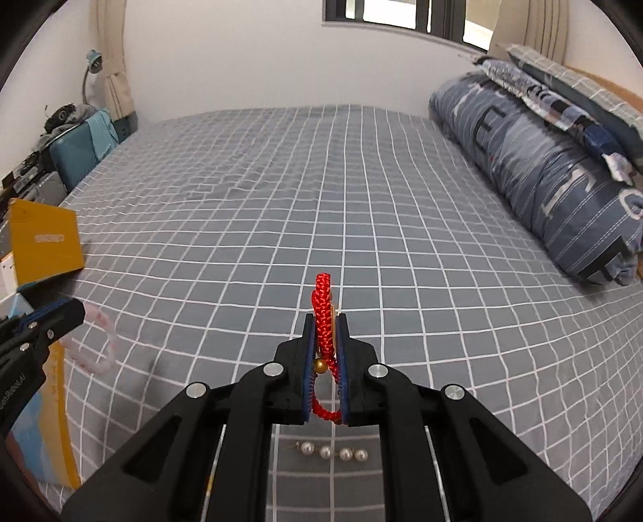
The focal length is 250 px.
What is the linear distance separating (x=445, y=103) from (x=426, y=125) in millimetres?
126

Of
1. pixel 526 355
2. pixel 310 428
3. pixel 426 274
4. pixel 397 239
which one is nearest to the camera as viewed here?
pixel 310 428

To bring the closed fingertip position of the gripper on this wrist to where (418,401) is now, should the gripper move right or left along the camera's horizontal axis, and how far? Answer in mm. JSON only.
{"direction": "right", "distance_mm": 24}

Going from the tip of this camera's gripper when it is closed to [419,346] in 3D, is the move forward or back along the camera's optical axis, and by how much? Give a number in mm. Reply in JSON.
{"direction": "forward", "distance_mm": 120}

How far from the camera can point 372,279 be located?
32.6 centimetres

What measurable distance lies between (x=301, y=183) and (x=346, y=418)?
514 mm

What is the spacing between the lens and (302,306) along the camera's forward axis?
0.288 m

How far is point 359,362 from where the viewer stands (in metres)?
0.080

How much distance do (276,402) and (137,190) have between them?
2.398 feet

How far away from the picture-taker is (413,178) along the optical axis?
0.568m

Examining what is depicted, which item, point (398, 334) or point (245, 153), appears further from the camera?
point (245, 153)

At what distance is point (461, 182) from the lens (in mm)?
579

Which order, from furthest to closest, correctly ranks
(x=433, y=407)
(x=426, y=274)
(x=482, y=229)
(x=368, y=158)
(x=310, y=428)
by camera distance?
(x=368, y=158) → (x=482, y=229) → (x=426, y=274) → (x=310, y=428) → (x=433, y=407)

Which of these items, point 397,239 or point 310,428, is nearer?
point 310,428

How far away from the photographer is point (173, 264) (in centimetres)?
33.1

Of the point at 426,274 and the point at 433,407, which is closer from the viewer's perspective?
the point at 433,407

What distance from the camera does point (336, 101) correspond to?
2.811 ft

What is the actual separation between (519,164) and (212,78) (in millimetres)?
1143

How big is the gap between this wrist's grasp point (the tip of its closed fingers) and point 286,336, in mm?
143

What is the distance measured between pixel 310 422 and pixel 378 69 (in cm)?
108.0

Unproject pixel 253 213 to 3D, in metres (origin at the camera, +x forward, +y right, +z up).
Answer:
(0.435, -0.136, 0.088)

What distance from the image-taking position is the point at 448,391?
6.0 cm

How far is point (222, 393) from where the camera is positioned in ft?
0.217

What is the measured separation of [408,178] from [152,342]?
24.12 inches

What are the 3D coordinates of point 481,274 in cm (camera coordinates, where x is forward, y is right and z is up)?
(33.5, 24.1, -2.0)

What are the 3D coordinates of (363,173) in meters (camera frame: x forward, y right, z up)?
(0.571, 0.085, 0.213)

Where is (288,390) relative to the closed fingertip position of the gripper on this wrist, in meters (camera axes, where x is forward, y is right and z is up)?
(-0.061, -0.013, -0.003)
